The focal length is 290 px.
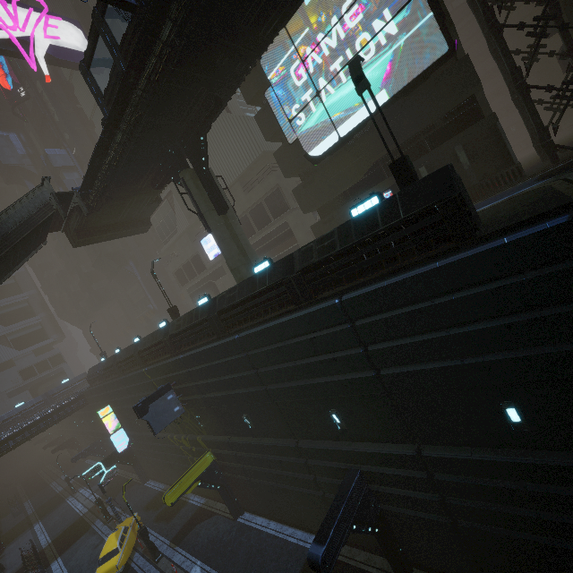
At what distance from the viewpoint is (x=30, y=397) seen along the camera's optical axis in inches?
2414

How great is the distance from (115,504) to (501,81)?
7669cm

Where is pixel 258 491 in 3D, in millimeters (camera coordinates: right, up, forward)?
(-1795, -13077, 18234)

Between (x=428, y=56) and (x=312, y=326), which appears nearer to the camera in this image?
(x=312, y=326)

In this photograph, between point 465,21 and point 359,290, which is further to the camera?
point 465,21

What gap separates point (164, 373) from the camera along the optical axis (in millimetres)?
19703

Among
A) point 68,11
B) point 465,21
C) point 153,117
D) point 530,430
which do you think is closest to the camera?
point 530,430

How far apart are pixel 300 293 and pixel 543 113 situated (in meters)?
55.6

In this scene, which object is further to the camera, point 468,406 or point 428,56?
point 428,56

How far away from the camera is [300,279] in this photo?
10.9m

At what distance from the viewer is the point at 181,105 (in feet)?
46.4

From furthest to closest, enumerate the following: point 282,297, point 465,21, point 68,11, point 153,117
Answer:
1. point 465,21
2. point 68,11
3. point 153,117
4. point 282,297

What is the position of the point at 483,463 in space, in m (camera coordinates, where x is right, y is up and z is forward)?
(5.91, -5.32, 8.62)

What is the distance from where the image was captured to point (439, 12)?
43.8ft

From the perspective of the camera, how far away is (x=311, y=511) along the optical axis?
609 inches

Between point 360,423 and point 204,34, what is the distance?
16.4 metres

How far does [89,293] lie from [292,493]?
56.0m

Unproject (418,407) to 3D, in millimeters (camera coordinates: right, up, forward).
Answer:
(4365, -4009, 9469)

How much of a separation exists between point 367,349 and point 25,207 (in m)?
20.6

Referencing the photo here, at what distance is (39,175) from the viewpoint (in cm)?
5444

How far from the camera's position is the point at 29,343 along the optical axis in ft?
211

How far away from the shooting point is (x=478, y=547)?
10.0 m

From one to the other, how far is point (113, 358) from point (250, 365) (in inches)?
813
